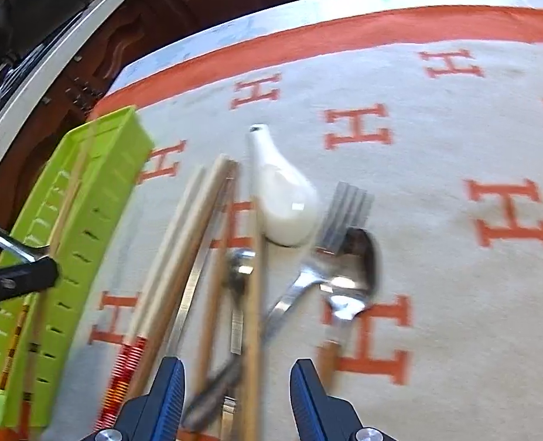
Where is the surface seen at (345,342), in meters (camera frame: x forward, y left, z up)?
(0.170, -0.038, -0.059)

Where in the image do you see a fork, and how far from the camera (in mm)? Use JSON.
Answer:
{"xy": [318, 255], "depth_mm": 202}

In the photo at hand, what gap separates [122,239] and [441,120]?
263mm

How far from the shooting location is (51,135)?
53.9 cm

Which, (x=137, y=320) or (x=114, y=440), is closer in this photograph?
(x=114, y=440)

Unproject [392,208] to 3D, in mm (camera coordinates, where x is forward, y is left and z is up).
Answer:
(203, -70, 9)

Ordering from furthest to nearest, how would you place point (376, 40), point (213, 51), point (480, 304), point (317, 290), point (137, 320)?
1. point (213, 51)
2. point (376, 40)
3. point (137, 320)
4. point (317, 290)
5. point (480, 304)

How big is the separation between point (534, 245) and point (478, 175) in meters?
0.054

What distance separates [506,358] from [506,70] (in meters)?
0.225

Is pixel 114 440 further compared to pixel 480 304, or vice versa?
pixel 480 304

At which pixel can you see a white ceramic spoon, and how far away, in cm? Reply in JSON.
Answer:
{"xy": [283, 196], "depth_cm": 21.8}

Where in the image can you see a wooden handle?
[327, 366]

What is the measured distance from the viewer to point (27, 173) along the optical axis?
489 mm

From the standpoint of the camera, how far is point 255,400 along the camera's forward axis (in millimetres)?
159

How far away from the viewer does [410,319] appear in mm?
164

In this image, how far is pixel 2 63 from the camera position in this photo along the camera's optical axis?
2.008ft

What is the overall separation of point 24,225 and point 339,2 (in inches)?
17.48

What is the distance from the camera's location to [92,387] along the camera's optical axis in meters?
0.211

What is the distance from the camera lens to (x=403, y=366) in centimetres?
15.2

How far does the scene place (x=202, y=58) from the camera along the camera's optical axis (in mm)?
416
